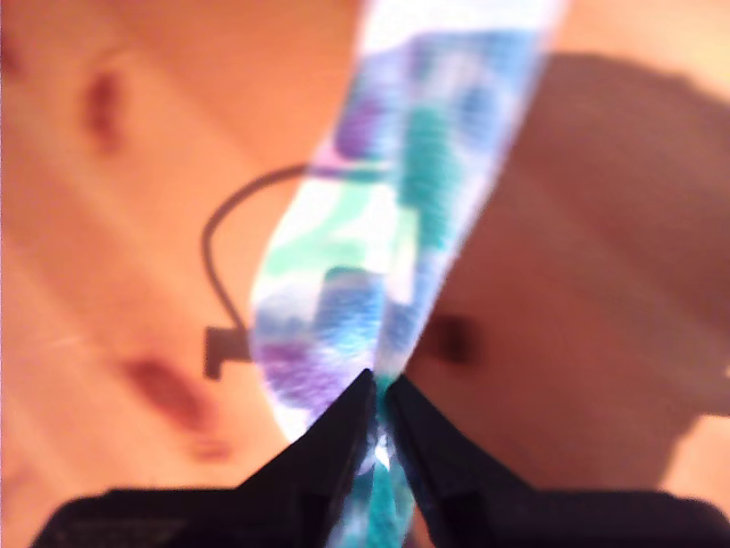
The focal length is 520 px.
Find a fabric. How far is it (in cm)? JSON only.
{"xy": [371, 233], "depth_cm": 16.6}
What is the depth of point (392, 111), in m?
0.16
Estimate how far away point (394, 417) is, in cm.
10.8
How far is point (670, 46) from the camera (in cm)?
14.5
